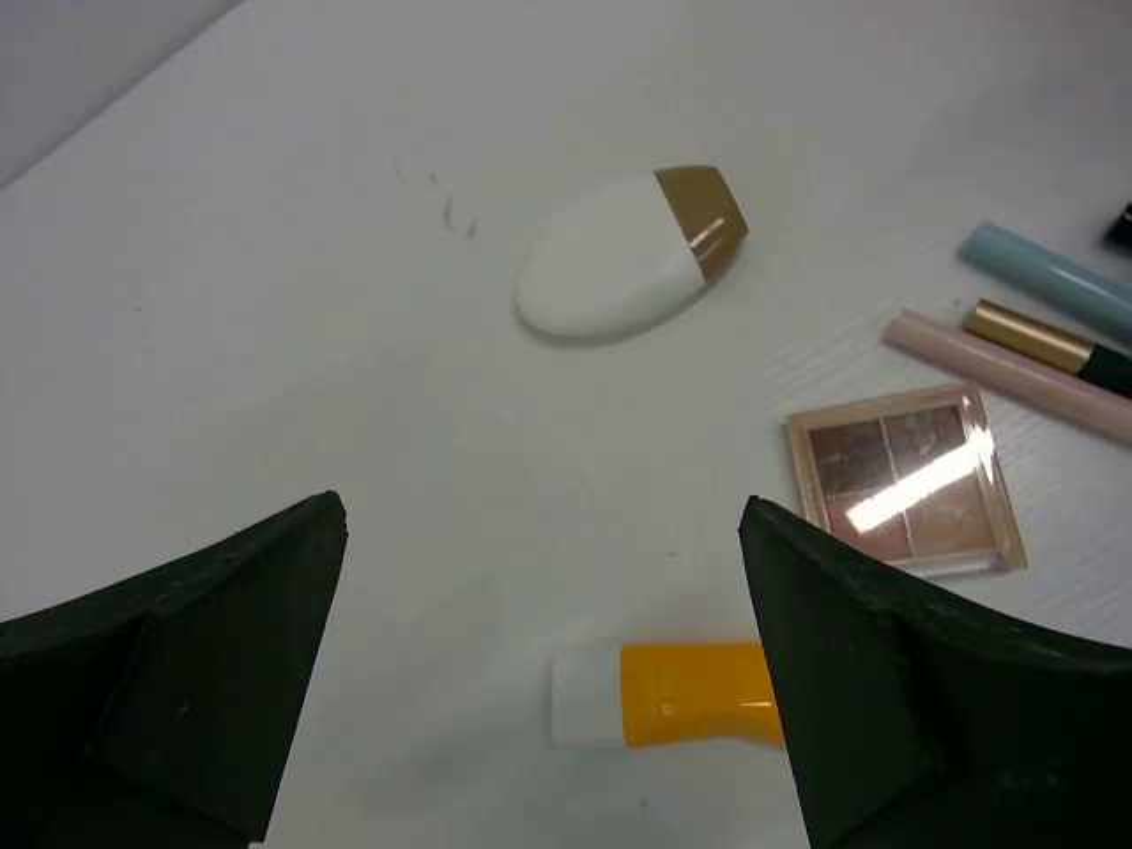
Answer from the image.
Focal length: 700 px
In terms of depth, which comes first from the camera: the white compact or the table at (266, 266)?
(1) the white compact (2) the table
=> 1
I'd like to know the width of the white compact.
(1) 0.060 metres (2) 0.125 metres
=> 1
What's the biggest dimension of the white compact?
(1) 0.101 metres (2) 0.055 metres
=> 1
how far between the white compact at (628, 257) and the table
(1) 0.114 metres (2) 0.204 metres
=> 2
